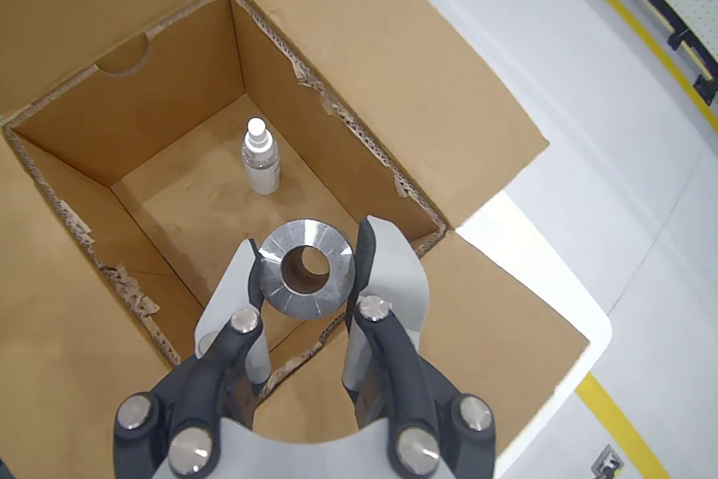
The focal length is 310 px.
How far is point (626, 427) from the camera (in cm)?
102.5
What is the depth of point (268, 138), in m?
0.29
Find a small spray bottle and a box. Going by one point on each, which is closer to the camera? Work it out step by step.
Small spray bottle: at (259, 160), depth ≈ 30.5 cm
Box: at (365, 53), depth ≈ 26.8 cm
Compare the depths: 26.8 < 30.5
Closer to the camera: box
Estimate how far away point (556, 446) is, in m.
0.98
